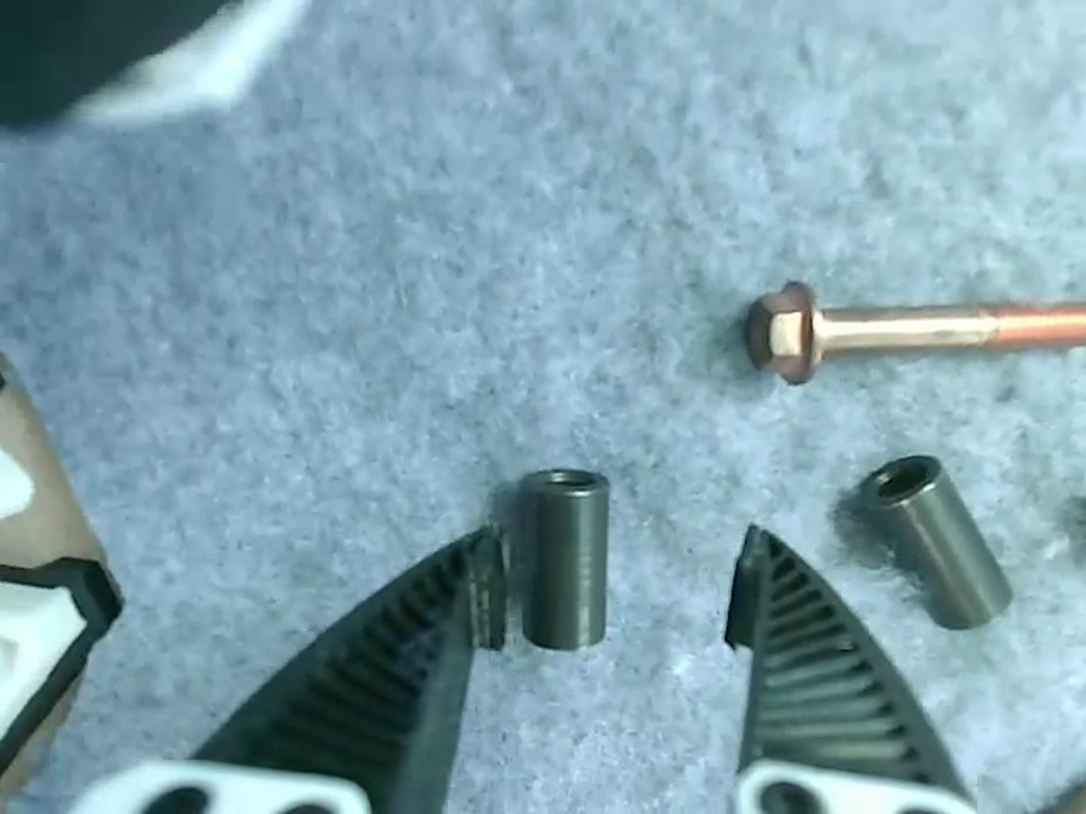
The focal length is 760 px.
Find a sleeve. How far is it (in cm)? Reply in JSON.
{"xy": [567, 560], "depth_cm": 15.0}
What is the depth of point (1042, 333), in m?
0.154
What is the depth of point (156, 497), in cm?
15.9
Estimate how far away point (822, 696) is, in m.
0.087
